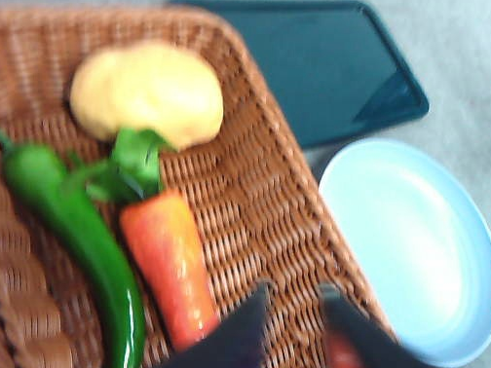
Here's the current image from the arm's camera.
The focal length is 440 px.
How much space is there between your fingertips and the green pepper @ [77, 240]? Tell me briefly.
Something like 15.3 centimeters.

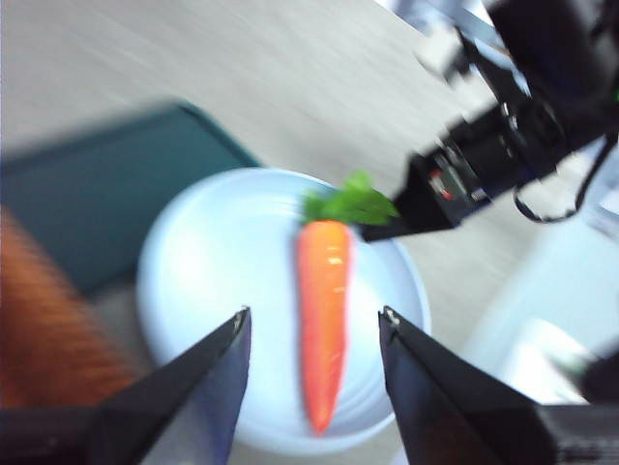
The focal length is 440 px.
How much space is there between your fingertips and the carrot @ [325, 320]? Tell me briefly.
Something like 16.8 centimeters.

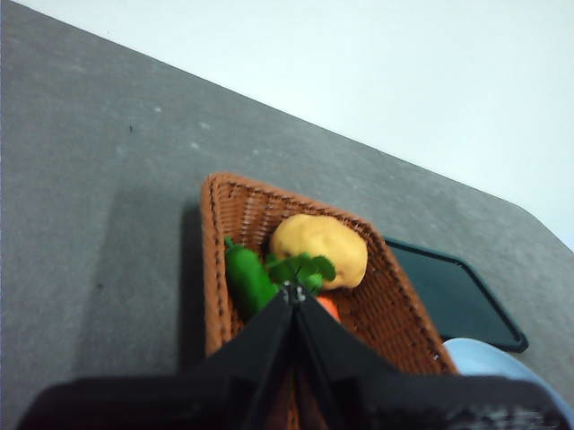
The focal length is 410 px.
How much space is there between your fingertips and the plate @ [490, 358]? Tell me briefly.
Something like 38.2 centimeters.

